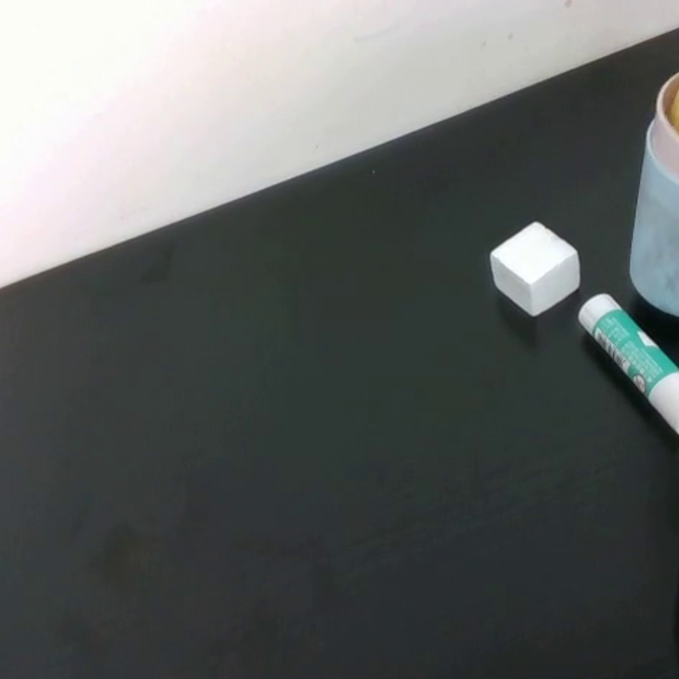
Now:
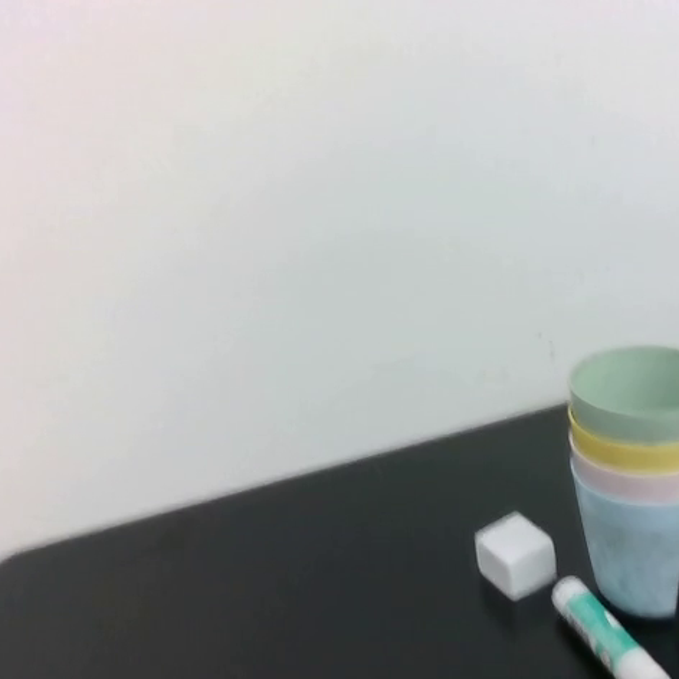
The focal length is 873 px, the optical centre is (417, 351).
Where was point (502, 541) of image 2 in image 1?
[521, 257]
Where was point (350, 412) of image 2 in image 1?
[337, 101]
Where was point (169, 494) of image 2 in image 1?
[146, 212]
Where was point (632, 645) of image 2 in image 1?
[670, 368]
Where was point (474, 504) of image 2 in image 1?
[486, 204]
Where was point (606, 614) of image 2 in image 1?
[639, 334]
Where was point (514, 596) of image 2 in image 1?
[534, 311]
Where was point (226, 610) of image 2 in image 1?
[228, 344]
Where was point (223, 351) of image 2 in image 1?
[175, 41]
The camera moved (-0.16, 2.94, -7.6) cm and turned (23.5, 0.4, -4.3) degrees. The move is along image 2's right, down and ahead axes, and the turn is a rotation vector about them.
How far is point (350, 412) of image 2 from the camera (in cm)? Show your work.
In image 1: (337, 101)
Lens distortion: small
With the camera's turn undone = (337, 101) rotated by (-23.5, -0.4, 4.3) degrees = (338, 461)
Shift in y = 461 − 412 = 49 px
Pixels from centre = 461 − 351 = 110 px
Depth = (focal length × move down − pixels from centre × move ahead) / shift = (873 × 2.94 − 110 × (-7.6)) / 49 = (2566.62 − (-836)) / 49 = 3402.62 / 49 = 69.4 cm
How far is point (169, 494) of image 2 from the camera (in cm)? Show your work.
In image 1: (146, 212)
Lens distortion: small
With the camera's turn undone = (146, 212) rotated by (-23.5, -0.4, 4.3) degrees = (133, 555)
Shift in y = 555 − 494 = 61 px
Pixels from centre = 555 − 351 = 204 px
Depth = (focal length × move down − pixels from centre × move ahead) / shift = (873 × 2.94 − 204 × (-7.6)) / 61 = (2566.62 − (-1550.4)) / 61 = 4117.02 / 61 = 67.5 cm
